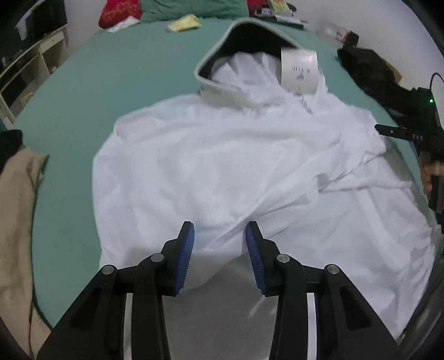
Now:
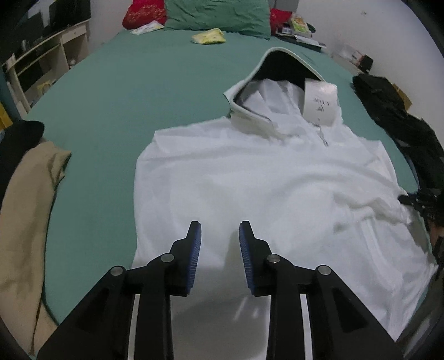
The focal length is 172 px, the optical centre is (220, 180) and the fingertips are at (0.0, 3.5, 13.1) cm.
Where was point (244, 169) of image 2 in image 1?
[215, 144]
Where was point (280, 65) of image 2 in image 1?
[251, 37]
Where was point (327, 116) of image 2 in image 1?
[308, 84]
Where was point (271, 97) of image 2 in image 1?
[245, 70]
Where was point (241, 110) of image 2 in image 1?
[207, 84]
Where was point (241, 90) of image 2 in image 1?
[208, 64]
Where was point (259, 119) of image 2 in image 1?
[230, 90]
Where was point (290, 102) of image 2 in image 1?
[266, 73]
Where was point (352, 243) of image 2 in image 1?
[350, 219]
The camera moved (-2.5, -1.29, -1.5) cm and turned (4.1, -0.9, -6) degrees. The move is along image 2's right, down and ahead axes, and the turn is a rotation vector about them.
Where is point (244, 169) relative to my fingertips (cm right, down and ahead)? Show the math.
Same point in image 1: (215, 144)
Lens distortion: small
Without the rotation = (215, 144) rotated by (-4.1, 0.9, 6) degrees = (221, 156)
Shift in x = 221 - 244 = -23 px
Pixels from centre = 221 - 220 = 1 px
Depth = (focal length × move right - pixels from centre × move ahead) / shift = (172 × (-2.5) - 1 × (-1.5)) / (-23) = (-430 - (-1.5)) / (-23) = -428.5 / (-23) = 18.6 cm
Right of the camera = (x - centre x) × depth / focal length = (244 - 220) × 18.6 / 172 = 2.6 cm
Down from the camera = (y - centre y) × depth / focal length = (169 - 180) × 18.6 / 172 = -1.2 cm
From the fingertips = (right, down, depth) - fingertips = (2.6, -1.2, 18.6) - (0.0, 3.5, 13.1) = (2.6, -4.7, 5.5) cm
If I closed now, would that point be between the fingertips? no
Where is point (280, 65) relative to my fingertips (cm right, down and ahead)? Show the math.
Same point in image 1: (251, 37)
Lens distortion: too large to triangulate
Depth ≈ 22.3 cm
Right of the camera ≈ 9.8 cm
Down from the camera ≈ -19.0 cm
From the fingertips = (right, down, depth) - fingertips = (9.8, -19.0, 22.3) - (0.0, 3.5, 13.1) = (9.8, -22.5, 9.2) cm
If I closed now, would that point be between the fingertips? no
